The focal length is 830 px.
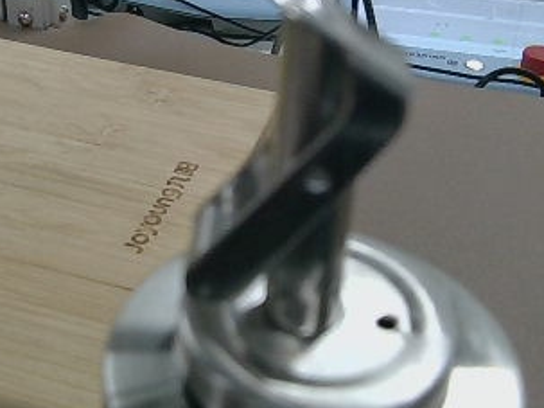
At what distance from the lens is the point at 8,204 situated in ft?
1.174

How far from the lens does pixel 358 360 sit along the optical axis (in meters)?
0.154

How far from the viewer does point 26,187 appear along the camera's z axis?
369mm

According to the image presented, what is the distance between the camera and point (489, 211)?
410 mm

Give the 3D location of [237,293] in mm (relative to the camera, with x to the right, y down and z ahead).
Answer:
(-6, 16, 152)

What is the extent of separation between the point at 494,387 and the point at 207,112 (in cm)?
28.4

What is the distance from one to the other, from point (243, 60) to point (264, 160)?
14.87 inches

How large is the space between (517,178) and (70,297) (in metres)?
0.241

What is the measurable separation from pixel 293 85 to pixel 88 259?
0.213 m

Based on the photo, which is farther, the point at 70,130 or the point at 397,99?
the point at 70,130

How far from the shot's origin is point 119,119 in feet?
1.382

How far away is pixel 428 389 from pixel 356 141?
4.9 centimetres

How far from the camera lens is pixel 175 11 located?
29.81 inches

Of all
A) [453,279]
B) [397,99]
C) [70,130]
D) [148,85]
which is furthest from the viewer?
[148,85]

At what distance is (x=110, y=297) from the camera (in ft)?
1.038

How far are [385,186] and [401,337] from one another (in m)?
0.265

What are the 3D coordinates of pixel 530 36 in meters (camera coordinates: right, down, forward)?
(0.234, -0.152, 0.757)

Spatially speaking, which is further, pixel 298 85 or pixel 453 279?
pixel 453 279

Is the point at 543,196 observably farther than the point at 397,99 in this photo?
Yes

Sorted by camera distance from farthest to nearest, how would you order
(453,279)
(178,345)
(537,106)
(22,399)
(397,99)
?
(537,106) > (453,279) > (22,399) > (178,345) > (397,99)

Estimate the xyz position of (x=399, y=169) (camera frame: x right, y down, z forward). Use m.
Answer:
(0.066, -0.018, 0.432)

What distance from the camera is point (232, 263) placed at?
0.148m

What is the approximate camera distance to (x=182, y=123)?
1.386 feet
